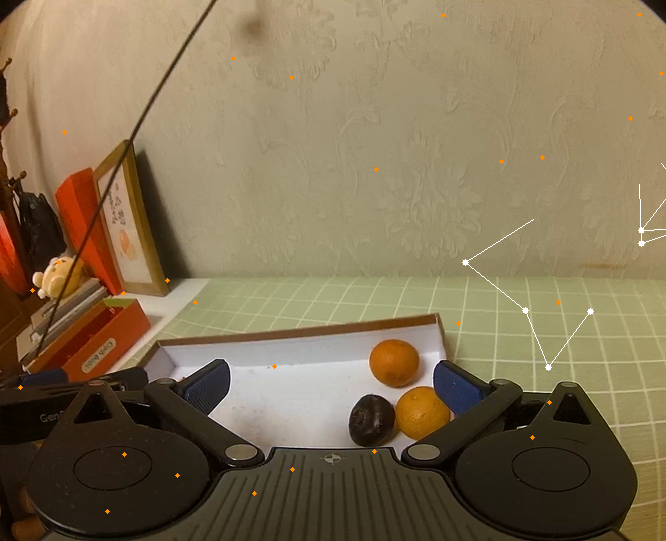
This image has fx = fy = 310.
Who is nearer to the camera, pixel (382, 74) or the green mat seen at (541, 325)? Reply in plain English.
The green mat seen at (541, 325), by the look of it.

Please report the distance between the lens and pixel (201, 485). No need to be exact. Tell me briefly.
2 inches from the camera.

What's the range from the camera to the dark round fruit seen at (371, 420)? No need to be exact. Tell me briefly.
About 8 inches from the camera.

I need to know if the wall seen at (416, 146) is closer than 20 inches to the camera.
Yes.

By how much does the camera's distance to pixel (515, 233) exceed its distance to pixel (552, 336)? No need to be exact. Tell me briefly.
Something like 4 inches.

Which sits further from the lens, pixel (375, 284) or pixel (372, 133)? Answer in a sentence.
Pixel (375, 284), it's more distant.

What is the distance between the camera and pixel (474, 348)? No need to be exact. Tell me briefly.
Looks like 10 inches.

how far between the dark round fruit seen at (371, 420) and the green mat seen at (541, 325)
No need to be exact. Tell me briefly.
Looks like 8 inches.

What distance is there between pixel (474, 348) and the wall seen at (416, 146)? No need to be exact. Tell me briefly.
About 9 inches.

